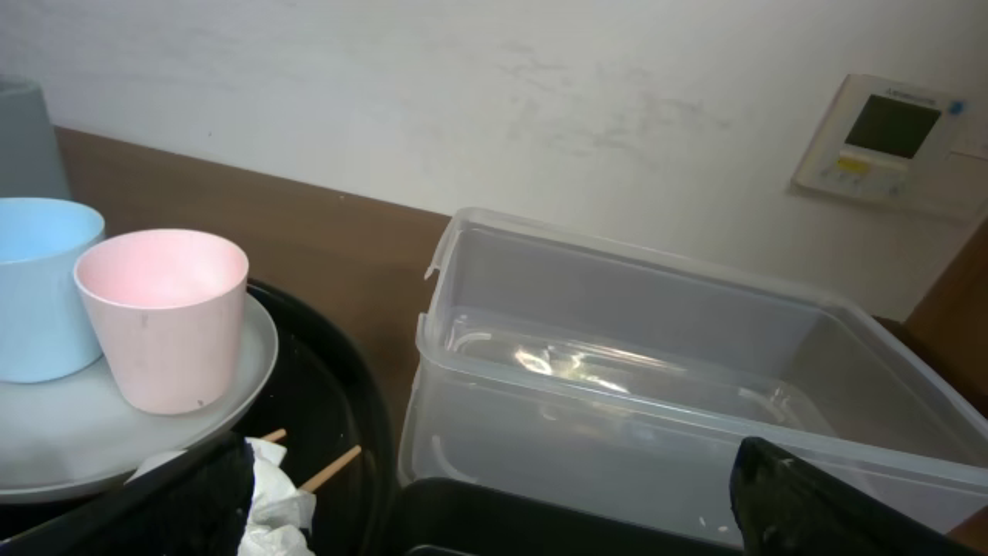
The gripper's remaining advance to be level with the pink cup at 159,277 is 18.4 centimeters.
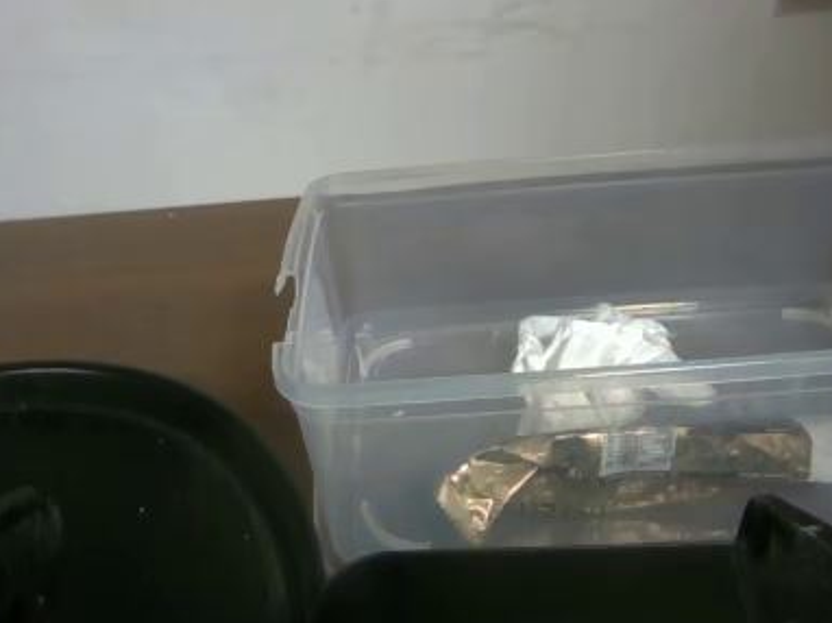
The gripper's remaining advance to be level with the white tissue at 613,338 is 21.8 centimeters.
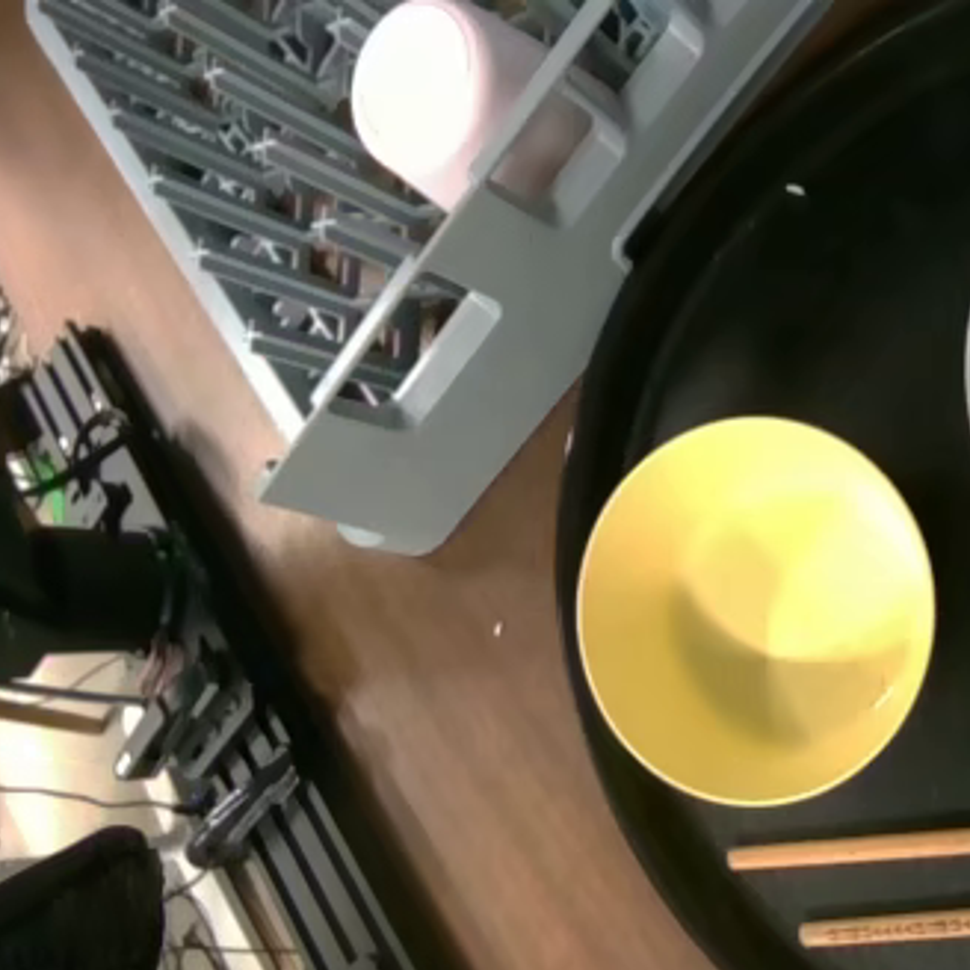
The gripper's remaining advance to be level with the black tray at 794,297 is 27.9 centimeters.
